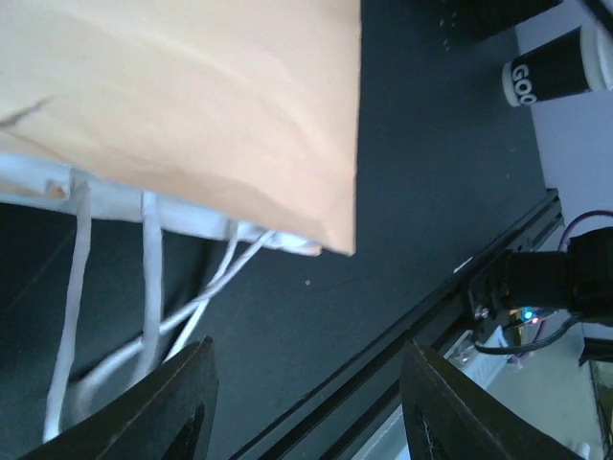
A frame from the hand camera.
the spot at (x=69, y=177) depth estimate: 13.9 centimeters
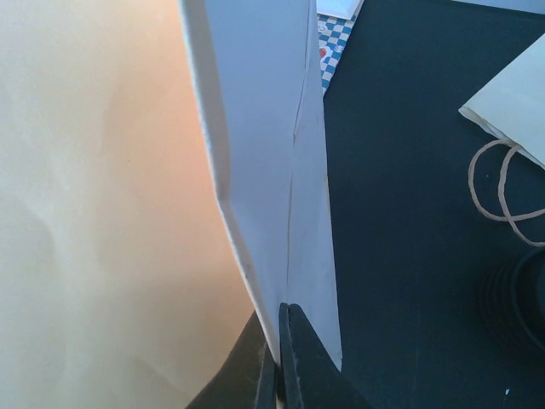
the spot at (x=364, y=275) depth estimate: 30.9 centimeters
